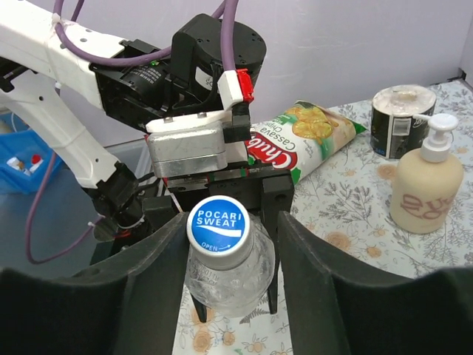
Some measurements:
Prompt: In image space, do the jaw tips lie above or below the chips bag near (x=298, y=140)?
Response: Below

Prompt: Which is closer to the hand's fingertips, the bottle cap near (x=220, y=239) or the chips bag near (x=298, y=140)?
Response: The bottle cap

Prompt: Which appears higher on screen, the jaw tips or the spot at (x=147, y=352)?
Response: The jaw tips

